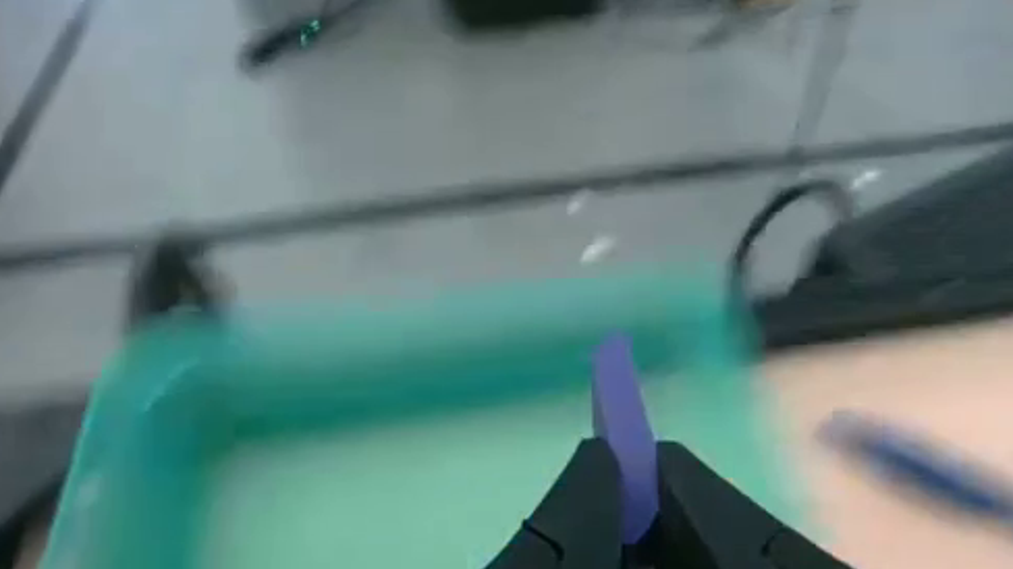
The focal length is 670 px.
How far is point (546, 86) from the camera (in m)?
1.997
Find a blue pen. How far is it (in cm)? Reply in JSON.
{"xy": [910, 464], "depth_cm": 24.4}
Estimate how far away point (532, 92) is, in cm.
197.4
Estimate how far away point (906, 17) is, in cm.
225.2
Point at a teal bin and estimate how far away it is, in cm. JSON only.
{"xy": [324, 449], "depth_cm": 25.0}
